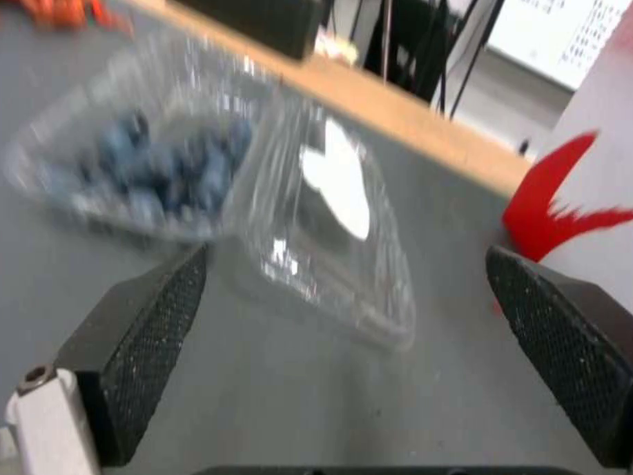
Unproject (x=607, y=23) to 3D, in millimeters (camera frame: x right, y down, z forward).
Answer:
(1597, -880, 1822)

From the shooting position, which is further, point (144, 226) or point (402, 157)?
point (402, 157)

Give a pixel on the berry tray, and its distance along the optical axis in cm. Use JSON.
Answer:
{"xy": [151, 170], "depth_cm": 17.7}

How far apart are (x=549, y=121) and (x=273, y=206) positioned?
2.612m

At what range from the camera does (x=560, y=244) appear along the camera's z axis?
0.853 ft

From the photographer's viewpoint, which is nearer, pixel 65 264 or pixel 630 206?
pixel 65 264

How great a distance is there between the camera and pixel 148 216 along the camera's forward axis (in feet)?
0.550

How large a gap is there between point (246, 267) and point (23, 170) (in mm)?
130

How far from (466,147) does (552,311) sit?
1.585 ft

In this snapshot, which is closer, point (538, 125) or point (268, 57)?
point (268, 57)

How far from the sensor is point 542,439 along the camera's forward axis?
181mm

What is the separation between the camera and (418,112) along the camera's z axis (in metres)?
0.565

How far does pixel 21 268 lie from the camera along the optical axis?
5.87 inches

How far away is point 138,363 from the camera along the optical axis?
0.253ft

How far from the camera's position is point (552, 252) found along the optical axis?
0.268 metres

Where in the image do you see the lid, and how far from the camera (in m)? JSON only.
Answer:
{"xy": [330, 236], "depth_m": 0.239}

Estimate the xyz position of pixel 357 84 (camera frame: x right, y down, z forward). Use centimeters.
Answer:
(6.6, -18.6, 54.3)

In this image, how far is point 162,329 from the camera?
0.289ft
